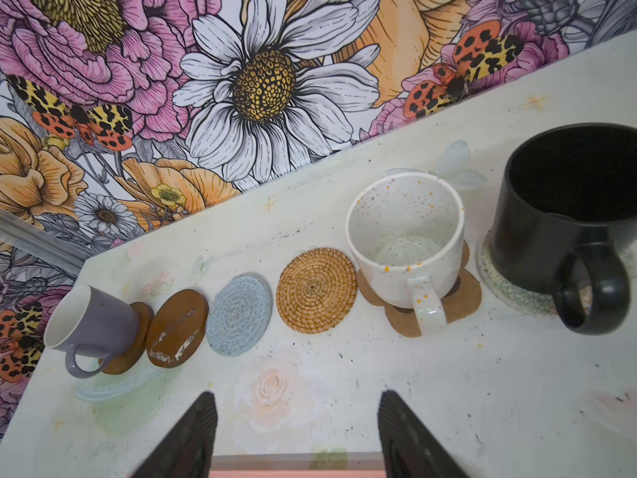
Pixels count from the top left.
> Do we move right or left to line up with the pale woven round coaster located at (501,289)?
right
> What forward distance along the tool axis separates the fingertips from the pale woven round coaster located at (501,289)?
141 millimetres
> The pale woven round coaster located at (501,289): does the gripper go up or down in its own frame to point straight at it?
down
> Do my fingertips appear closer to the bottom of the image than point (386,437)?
no
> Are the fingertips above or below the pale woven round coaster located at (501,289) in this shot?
below
